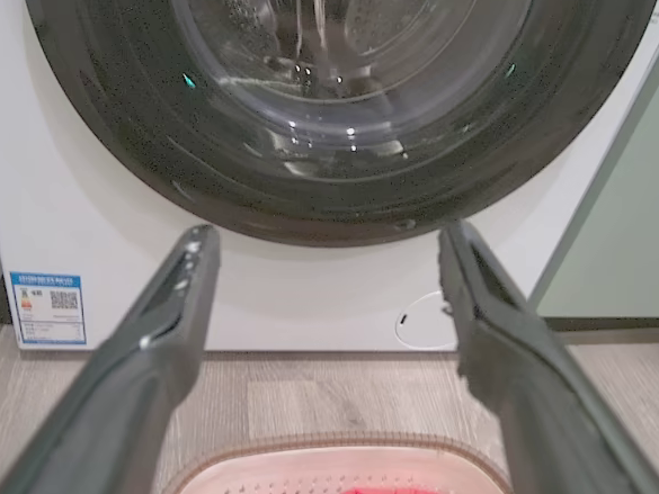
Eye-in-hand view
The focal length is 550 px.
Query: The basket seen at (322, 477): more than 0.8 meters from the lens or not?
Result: no
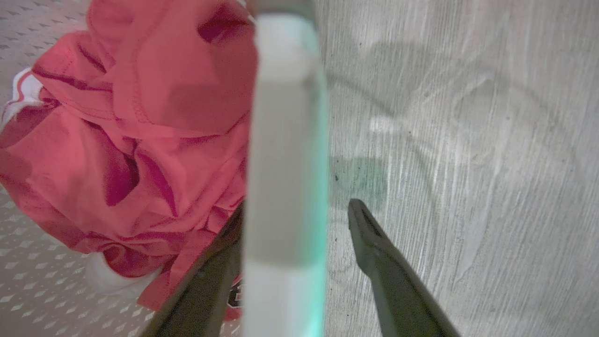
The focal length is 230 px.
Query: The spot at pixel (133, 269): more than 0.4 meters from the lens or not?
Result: no
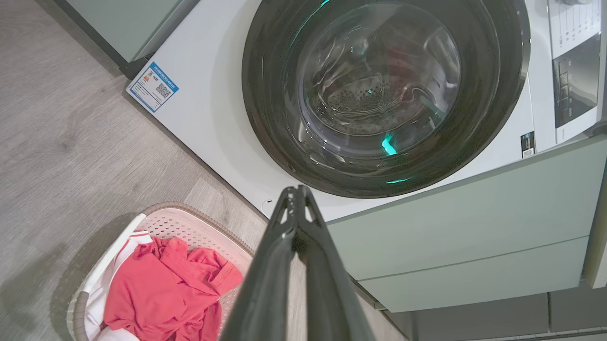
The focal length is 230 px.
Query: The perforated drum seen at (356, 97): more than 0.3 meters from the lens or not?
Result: yes
